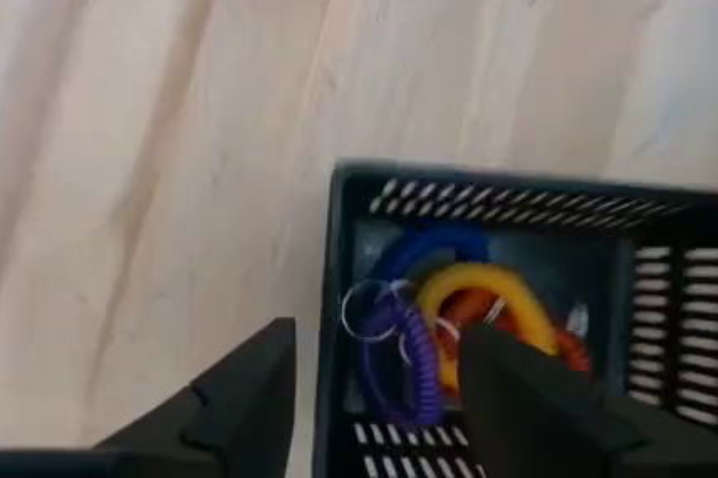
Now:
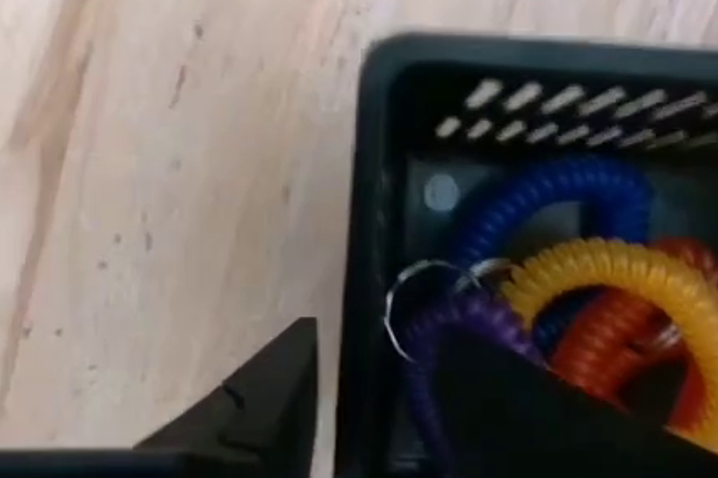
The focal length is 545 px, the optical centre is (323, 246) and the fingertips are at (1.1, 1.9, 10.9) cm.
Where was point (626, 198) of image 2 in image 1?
[474, 245]
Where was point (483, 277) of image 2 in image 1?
[398, 289]
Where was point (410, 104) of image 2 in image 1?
[354, 193]
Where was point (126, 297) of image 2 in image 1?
[177, 314]
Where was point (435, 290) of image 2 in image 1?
[370, 297]
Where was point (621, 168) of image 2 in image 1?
[471, 229]
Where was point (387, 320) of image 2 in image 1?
[343, 314]
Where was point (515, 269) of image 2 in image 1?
[411, 285]
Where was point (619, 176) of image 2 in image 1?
[470, 234]
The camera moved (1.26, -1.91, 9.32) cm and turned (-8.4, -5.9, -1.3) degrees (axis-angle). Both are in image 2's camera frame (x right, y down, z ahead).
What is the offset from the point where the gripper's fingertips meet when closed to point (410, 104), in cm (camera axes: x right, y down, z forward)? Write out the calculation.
Match in image 1: (354, 193)
Lens distortion: small
Corrected for the turn = (354, 193) rotated by (8.4, 5.9, 1.3) degrees = (415, 111)
Parallax in y = 111 - 104 = 7 px, too small to triangulate
Estimated depth ≈ 9.5 cm
Right of the camera = (x - centre x) · depth / focal length = (410 - 323) · 9.5 / 545 = 1.5 cm
Down from the camera = (y - centre y) · depth / focal length = (104 - 246) · 9.5 / 545 = -2.5 cm
Offset = (right, down, depth) - fingertips = (1.5, -2.5, 9.5) - (1.1, 1.9, 10.9) = (0.4, -4.4, -1.4) cm
Between the fingers? no
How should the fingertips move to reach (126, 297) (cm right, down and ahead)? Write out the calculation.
Match in image 1: (177, 314)
Lens distortion: small
Corrected for the turn = (177, 314) rotated by (8.4, 5.9, 1.3) degrees = (236, 230)
Parallax in x = 236 - 126 = 110 px
Pixels from centre = 236 - 323 = -87 px
Depth = (focal length · move right - pixels from centre · move ahead) / parallax = (545 · 1.26 - (-87) · 9.32) / 110 = (686.7 - (-810.84)) / 110 = 1497.54 / 110 = 13.6 cm
Right of the camera = (x - centre x) · depth / focal length = (126 - 323) · 13.6 / 545 = -4.9 cm
Down from the camera = (y - centre y) · depth / focal length = (297 - 246) · 13.6 / 545 = 1.3 cm
Offset = (right, down, depth) - fingertips = (-4.9, 1.3, 13.6) - (1.1, 1.9, 10.9) = (-6.0, -0.6, 2.7) cm
Between the fingers? no
